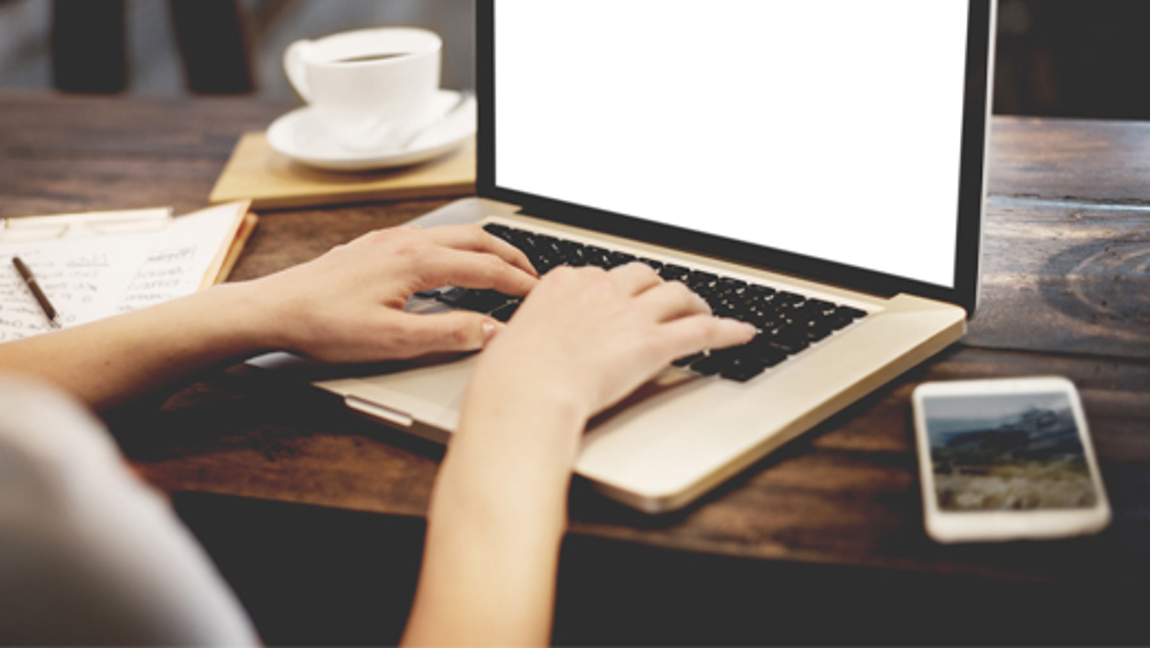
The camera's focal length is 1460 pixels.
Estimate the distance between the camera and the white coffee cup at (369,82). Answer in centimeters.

105 centimetres

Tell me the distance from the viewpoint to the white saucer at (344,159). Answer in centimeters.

107 centimetres

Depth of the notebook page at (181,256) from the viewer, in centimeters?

97 centimetres

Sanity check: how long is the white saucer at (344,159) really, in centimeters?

16 centimetres

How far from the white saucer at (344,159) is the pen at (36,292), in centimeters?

25 centimetres

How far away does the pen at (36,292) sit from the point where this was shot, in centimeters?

92 centimetres

